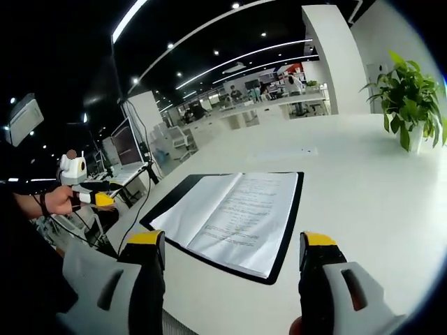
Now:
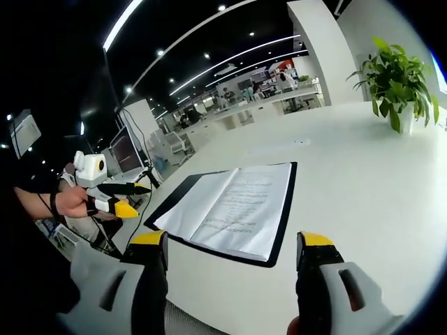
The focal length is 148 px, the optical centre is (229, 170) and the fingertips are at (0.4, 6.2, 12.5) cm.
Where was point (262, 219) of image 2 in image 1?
[265, 232]
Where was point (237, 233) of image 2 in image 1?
[237, 245]
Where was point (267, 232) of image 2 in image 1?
[270, 248]
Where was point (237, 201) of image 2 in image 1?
[239, 210]
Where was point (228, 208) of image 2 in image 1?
[229, 216]
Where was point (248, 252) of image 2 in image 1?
[248, 268]
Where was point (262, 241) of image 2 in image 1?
[264, 257]
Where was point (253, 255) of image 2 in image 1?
[254, 272]
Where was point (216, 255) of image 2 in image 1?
[215, 266]
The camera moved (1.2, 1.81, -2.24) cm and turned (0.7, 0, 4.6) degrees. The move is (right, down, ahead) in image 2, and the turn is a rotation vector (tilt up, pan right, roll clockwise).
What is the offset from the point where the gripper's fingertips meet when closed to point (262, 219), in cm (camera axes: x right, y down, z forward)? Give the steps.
Same point in image 1: (265, 232)
Lens distortion: too large to triangulate
Estimated depth ≈ 27.6 cm
Right of the camera ≈ 6.6 cm
Down from the camera ≈ 9.7 cm
From the fingertips = (right, down, depth) - fingertips = (6.6, 9.7, 27.6) - (0.4, 6.2, 12.5) = (6.2, 3.5, 15.1) cm
If I closed now, would that point be between the fingertips? no
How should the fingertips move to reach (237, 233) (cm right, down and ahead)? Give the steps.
Same point in image 1: (237, 245)
Lens distortion: too large to triangulate
Estimated depth ≈ 27.2 cm
Right of the camera ≈ 1.6 cm
Down from the camera ≈ 12.4 cm
From the fingertips = (right, down, depth) - fingertips = (1.6, 12.4, 27.2) - (0.4, 6.2, 12.5) = (1.2, 6.2, 14.7) cm
If I closed now, would that point be between the fingertips? no
